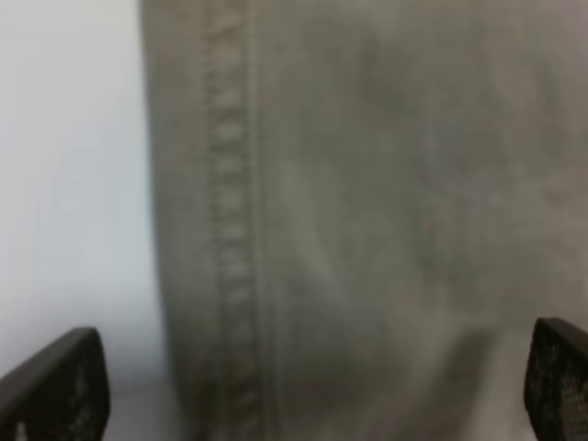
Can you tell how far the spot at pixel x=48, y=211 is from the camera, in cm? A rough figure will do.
It's 11 cm away.
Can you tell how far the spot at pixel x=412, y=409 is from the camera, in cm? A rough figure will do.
It's 13 cm away.
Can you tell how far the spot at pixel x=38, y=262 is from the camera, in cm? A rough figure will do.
It's 11 cm away.
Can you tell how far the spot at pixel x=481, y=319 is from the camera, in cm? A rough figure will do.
It's 13 cm away.
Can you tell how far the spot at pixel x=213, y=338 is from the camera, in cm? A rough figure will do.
It's 12 cm away.
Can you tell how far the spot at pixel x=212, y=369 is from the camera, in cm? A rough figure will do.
It's 12 cm away.
